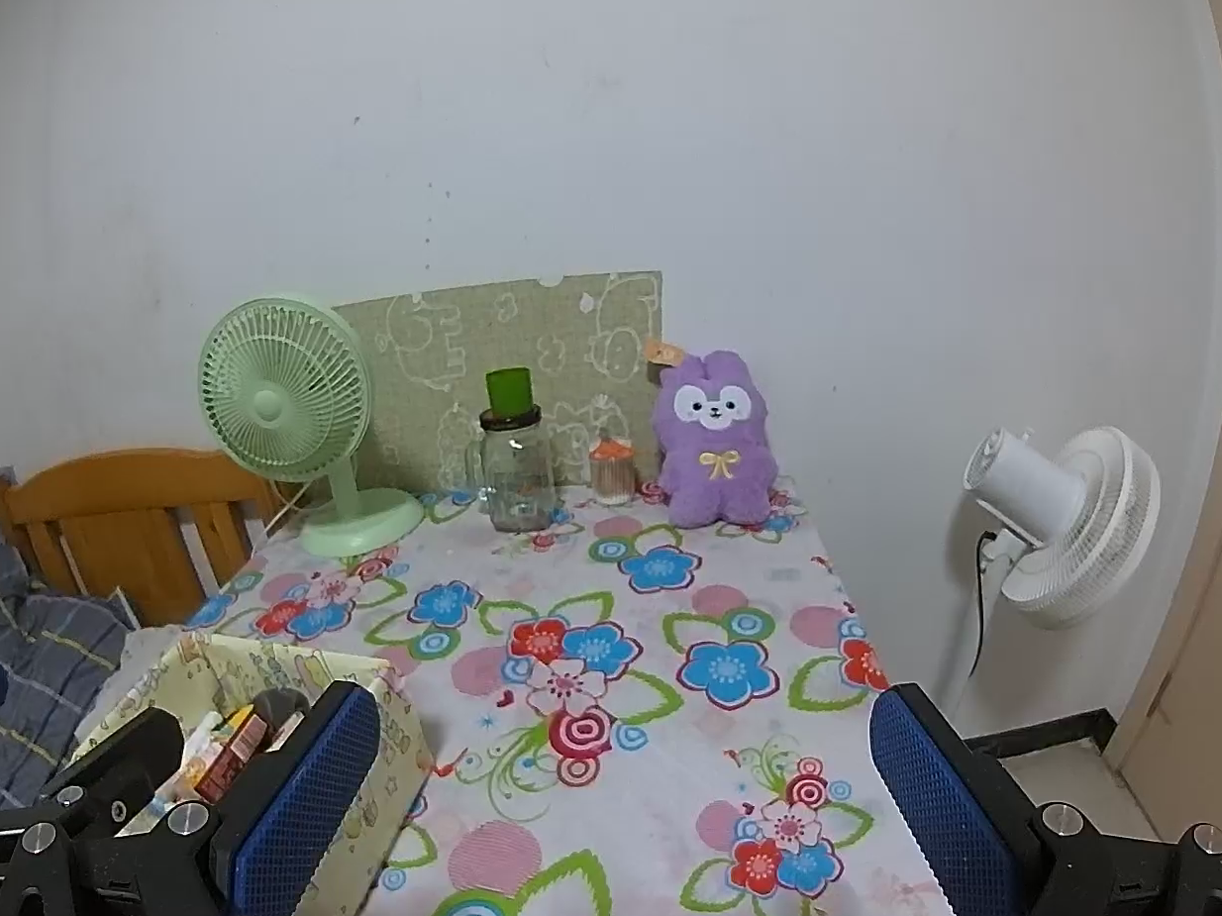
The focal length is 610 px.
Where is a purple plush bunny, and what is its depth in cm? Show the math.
Location: (718, 443)
Edge pixels: (659, 444), (768, 435)
Span in pixels = sqrt((768 - 659)^2 + (444 - 435)^2) = 109 px
True span: about 13.0 cm
Depth = focal length * true span / span in pixels = 610 * 13.0 / 109 = 72.8 cm
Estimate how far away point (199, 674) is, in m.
0.375
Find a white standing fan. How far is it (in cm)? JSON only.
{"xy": [1065, 522], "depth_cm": 62.7}
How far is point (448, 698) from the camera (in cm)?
45.9
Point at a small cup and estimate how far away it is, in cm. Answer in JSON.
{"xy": [611, 467], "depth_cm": 74.4}
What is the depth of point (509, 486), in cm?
69.7
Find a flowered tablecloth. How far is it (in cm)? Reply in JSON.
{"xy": [629, 700], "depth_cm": 44.8}
